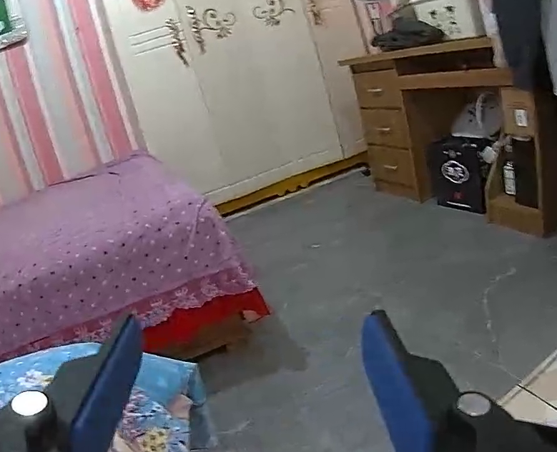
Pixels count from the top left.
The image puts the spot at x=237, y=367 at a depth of 4.1 ft.
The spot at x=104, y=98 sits 8.9 ft from the camera.
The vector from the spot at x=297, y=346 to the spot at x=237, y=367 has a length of 0.6 ft.
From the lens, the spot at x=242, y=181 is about 8.6 ft away.
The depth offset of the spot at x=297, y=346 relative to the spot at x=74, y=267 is 0.8 ft.
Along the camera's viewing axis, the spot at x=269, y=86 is 8.3 ft out.
